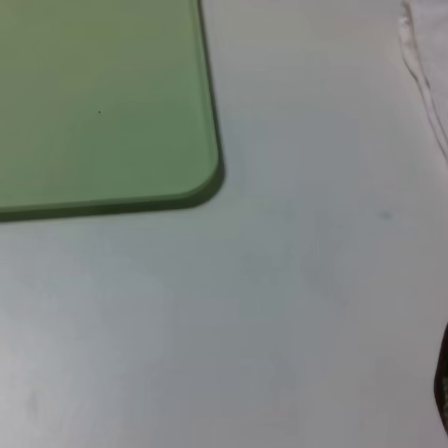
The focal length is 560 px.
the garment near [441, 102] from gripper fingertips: 37 centimeters
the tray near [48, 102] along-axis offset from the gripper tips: 33 centimeters
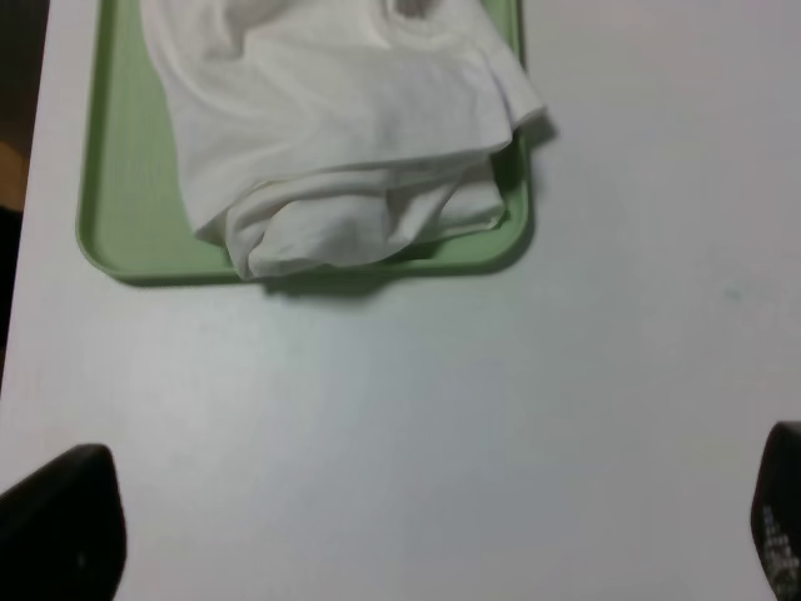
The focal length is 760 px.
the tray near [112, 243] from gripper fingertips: 37 centimeters
